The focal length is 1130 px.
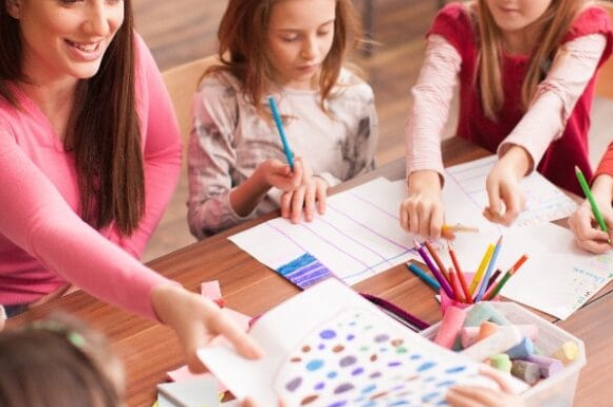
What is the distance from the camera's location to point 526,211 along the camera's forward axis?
5.70 ft

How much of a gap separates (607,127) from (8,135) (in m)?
2.29

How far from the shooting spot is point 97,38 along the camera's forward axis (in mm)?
1588

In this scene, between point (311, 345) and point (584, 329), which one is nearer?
point (311, 345)

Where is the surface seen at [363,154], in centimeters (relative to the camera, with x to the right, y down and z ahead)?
(11, -9, 212)

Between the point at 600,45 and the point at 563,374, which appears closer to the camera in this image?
the point at 563,374

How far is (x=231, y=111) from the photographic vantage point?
1992mm

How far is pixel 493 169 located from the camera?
1.78m

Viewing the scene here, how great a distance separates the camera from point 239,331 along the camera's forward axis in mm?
1231

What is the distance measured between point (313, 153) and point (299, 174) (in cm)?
31

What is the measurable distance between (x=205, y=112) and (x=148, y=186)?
17cm

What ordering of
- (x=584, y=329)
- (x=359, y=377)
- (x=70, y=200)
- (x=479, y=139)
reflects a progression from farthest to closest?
1. (x=479, y=139)
2. (x=70, y=200)
3. (x=584, y=329)
4. (x=359, y=377)

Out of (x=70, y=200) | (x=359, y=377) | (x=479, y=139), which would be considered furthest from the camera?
(x=479, y=139)

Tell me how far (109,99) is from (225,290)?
14.3 inches

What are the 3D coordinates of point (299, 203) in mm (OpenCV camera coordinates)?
(-10, 0, 1717)

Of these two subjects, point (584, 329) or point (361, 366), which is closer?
point (361, 366)

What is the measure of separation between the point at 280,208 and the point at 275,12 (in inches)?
13.5

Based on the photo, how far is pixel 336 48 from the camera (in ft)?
6.61

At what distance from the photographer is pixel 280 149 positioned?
6.64 feet

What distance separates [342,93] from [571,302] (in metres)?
0.70

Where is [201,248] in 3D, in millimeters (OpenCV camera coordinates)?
(-155, 67, 1662)

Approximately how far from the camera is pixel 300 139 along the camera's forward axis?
2036 millimetres

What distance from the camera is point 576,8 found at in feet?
6.59
